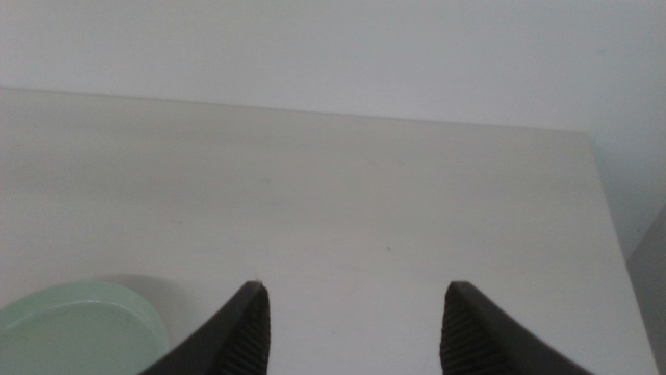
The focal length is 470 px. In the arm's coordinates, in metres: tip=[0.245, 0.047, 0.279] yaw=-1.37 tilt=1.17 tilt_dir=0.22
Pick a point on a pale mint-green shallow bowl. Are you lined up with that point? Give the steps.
Pale mint-green shallow bowl: pixel (81, 328)
Going straight down, the gripper lands: below the image
Error right in the image ≈ -0.246 m
Error up in the image ≈ 0.157 m
Image right, in the arm's axes = (cos(yaw), sin(yaw)) = (cos(-1.37), sin(-1.37)) = (0.199, -0.980)
Image up, in the arm's axes = (-sin(yaw), cos(yaw)) = (0.980, 0.199)
Move = error right × image right + error up × image up = -0.246 × (0.199, -0.980) + 0.157 × (0.980, 0.199) = (0.105, 0.272) m
New position = tip + move = (0.245, 0.047) + (0.105, 0.272) = (0.350, 0.319) m
Length of the move = √(0.105² + 0.272²) = 0.292 m
Lined up (within 0.02 m)? 0.292 ≥ 0.02, so no
